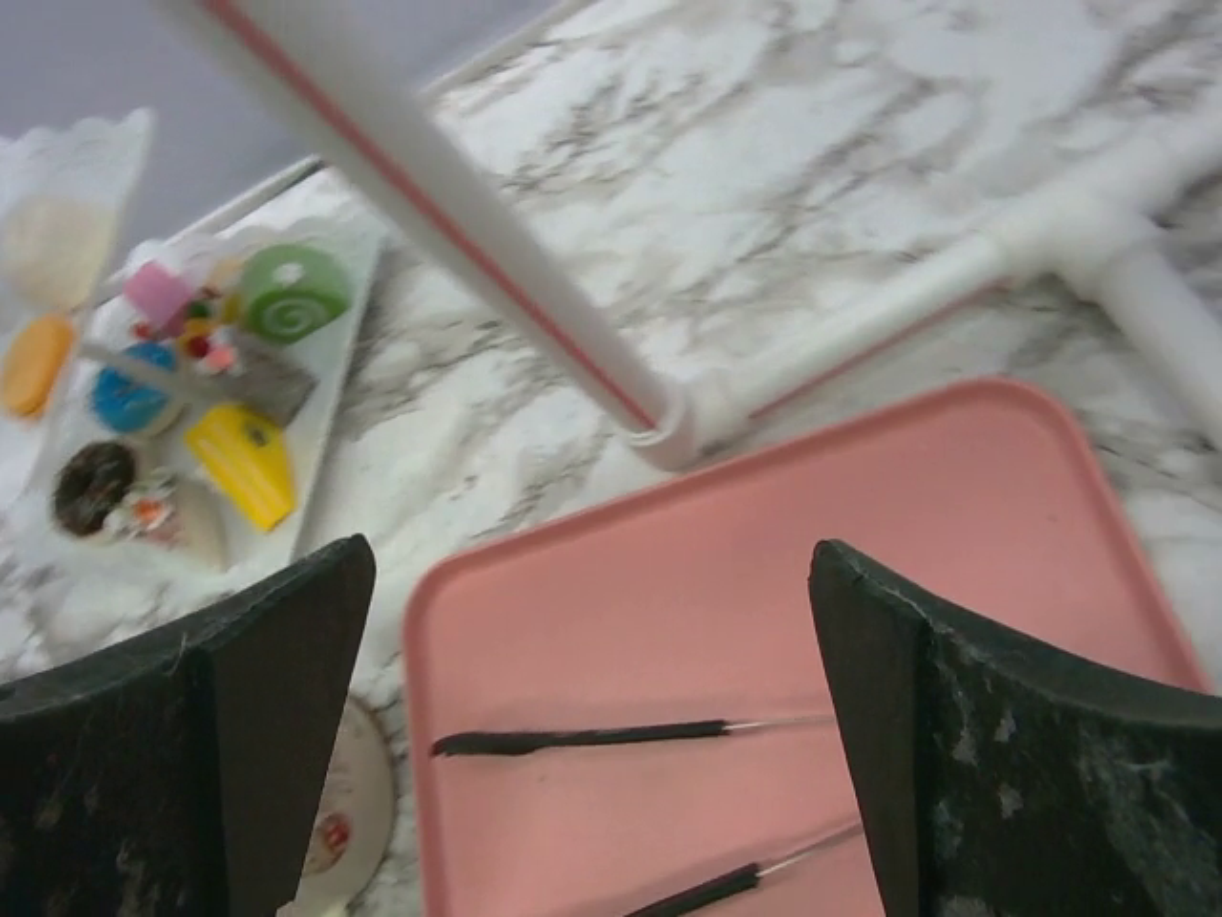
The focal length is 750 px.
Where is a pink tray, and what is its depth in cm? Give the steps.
Position in the image: (655, 606)
Edge pixels: (702, 472), (827, 827)
Apparent span = sqrt((827 - 702)**2 + (827 - 472)**2) = 376 px
True span ~ 14.9 cm
Depth = focal length * true span / apparent span = 750 * 14.9 / 376 = 29.7 cm
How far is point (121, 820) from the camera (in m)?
0.074
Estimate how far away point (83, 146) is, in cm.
35.5
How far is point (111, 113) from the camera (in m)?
0.500
